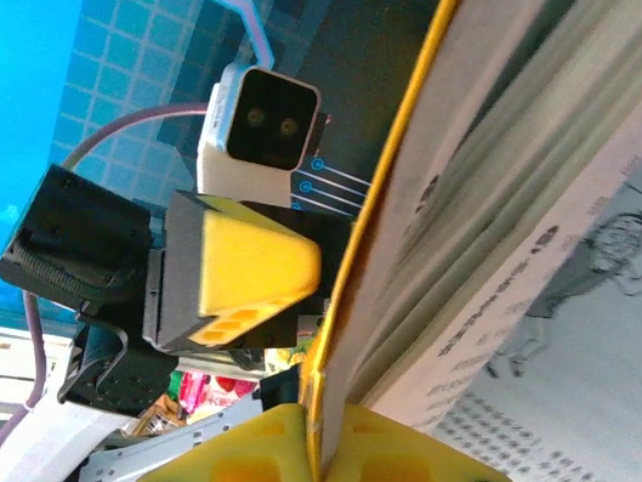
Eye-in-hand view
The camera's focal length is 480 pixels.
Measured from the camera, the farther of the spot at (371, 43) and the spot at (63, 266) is the spot at (371, 43).
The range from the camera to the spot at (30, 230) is 23.0 cm.
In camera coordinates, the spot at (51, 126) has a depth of 54.8 cm.
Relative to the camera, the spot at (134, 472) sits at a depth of 38.1 cm.
